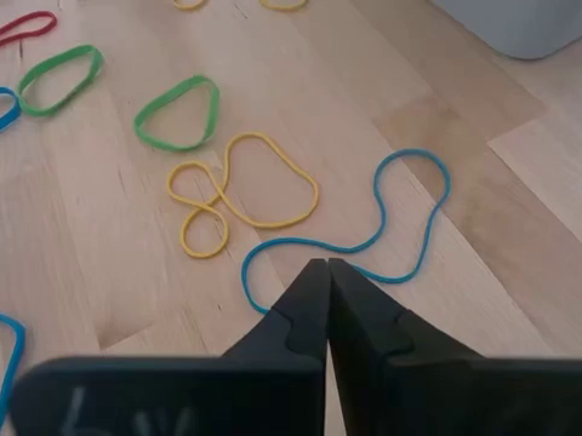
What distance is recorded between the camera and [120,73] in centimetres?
28.1

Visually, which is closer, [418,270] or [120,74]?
[418,270]

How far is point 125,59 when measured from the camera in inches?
11.29

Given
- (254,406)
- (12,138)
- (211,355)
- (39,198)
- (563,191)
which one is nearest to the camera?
(254,406)

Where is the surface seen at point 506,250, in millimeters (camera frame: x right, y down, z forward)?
(107, 16, 195)

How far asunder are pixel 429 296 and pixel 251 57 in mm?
198

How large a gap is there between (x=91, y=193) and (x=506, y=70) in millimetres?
270

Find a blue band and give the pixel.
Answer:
[388, 230]

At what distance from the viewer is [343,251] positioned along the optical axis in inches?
7.95

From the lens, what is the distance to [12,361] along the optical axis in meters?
0.188

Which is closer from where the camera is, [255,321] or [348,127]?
[255,321]

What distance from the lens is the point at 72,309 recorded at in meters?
0.199

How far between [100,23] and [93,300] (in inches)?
9.13

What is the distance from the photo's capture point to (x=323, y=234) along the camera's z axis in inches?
8.18

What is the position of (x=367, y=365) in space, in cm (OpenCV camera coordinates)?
(1.4, 2.6, 7.0)

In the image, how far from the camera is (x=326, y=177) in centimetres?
22.4

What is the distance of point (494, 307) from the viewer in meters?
0.183

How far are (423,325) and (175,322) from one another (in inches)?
5.92
